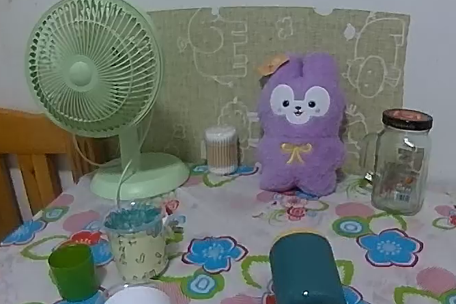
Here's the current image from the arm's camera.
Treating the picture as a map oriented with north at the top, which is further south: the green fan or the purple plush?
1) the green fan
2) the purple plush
2
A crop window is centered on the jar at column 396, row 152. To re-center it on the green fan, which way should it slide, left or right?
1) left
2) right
1
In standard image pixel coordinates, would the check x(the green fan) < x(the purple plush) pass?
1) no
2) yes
2
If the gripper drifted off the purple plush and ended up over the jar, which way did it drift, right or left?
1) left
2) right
2
